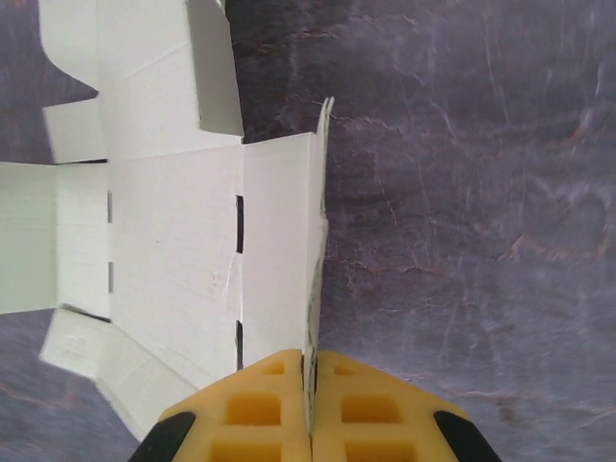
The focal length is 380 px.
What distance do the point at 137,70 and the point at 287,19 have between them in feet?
0.28

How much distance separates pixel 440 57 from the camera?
0.17 meters

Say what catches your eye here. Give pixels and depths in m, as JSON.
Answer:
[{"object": "sheet", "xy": [164, 231], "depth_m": 0.204}]

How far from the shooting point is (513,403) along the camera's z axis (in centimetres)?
16.5

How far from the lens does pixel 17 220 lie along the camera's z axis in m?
0.24

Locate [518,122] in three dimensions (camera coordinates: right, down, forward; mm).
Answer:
(90, -46, 162)

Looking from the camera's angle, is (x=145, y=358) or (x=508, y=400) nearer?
(x=508, y=400)

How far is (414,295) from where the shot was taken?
178 mm

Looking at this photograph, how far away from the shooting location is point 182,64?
17.6 centimetres

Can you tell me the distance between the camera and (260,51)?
0.667ft

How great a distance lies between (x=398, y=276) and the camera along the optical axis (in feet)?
0.59

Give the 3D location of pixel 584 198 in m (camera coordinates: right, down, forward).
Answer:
(0.113, -0.012, 0.155)

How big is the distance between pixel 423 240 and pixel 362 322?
0.05m

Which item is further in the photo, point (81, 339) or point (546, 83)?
point (81, 339)

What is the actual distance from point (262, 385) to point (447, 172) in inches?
5.31

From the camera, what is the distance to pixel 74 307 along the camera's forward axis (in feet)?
0.82

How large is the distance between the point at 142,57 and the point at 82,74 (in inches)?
2.64

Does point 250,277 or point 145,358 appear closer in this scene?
point 250,277
